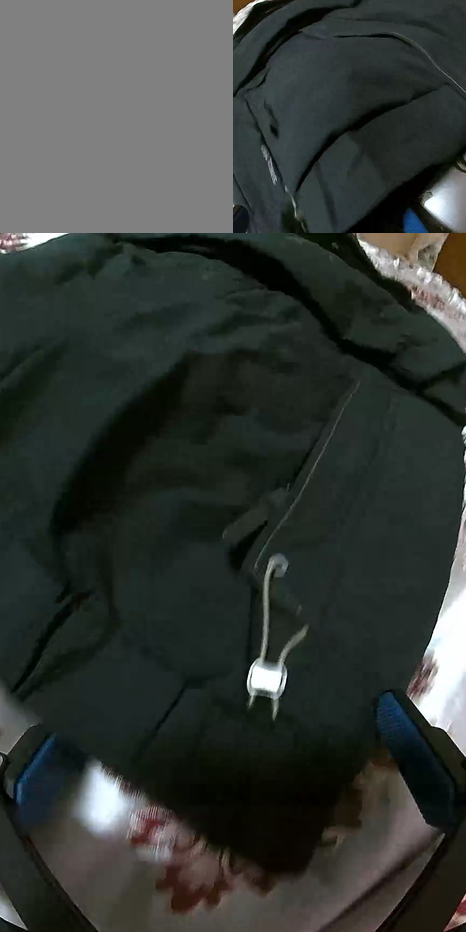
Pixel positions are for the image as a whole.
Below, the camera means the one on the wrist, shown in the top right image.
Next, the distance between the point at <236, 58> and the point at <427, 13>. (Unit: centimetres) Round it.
38 cm
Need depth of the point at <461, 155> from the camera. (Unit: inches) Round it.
4 in
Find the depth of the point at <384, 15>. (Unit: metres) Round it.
0.24 m
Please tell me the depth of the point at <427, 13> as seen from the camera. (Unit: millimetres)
197 mm
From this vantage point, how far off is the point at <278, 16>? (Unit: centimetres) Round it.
34 cm
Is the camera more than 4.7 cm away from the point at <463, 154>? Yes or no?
Yes
